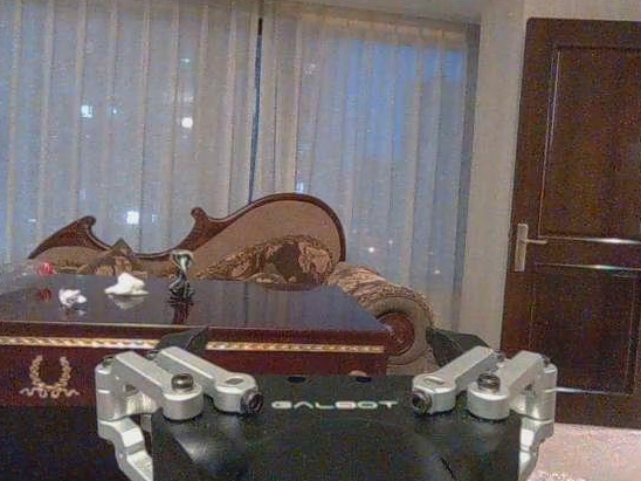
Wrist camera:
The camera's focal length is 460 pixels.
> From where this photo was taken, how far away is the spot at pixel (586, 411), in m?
2.38
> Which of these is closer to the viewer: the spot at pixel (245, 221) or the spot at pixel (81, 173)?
spot at pixel (245, 221)
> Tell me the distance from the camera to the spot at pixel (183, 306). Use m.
0.92
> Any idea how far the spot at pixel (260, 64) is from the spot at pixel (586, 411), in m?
2.78
